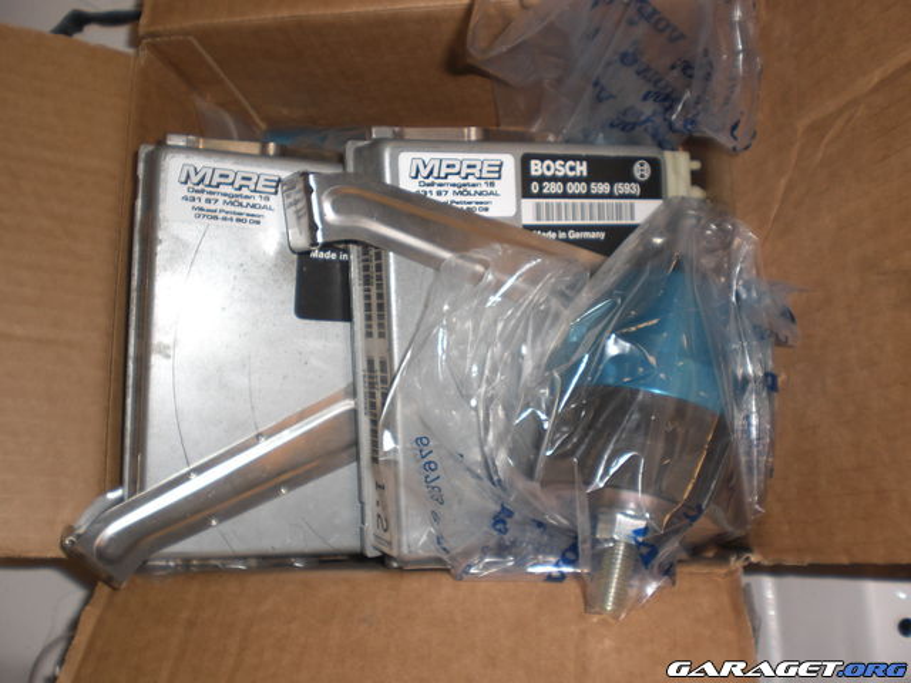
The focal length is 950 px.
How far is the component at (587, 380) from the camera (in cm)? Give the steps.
Edge pixels: (654, 211), (651, 595)
Real span ≈ 17.4 cm
Span in pixels = √((654 − 651)² + (595 − 211)²) = 384 px
Distance from the camera = focal length × real span / span in pixels = 950 × 17.4 / 384 = 43.0 cm
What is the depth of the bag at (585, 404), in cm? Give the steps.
Edge pixels: (647, 218), (647, 598)
Real span ≈ 17.2 cm
Span in pixels = 598 − 218 = 380 px
Distance from the camera = focal length × real span / span in pixels = 950 × 17.2 / 380 = 43.0 cm
